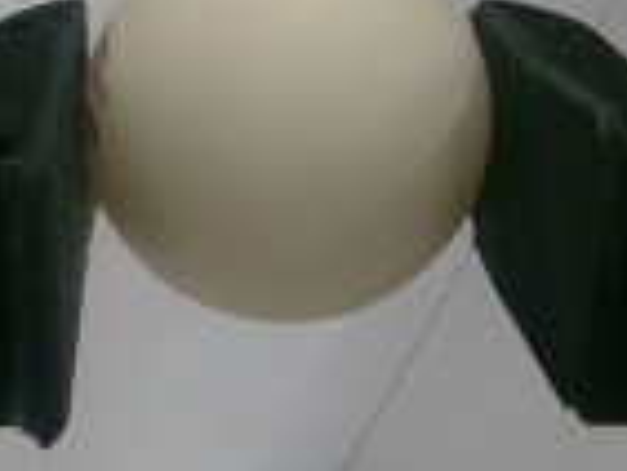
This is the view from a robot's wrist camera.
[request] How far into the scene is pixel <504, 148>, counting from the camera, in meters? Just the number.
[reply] 0.108
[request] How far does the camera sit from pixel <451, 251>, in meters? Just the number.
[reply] 0.256
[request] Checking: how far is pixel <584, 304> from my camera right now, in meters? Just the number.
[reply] 0.091
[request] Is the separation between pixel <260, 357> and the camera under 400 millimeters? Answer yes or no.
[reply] Yes
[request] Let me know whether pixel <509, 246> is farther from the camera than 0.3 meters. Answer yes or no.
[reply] No
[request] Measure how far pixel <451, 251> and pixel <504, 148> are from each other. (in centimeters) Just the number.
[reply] 15.0
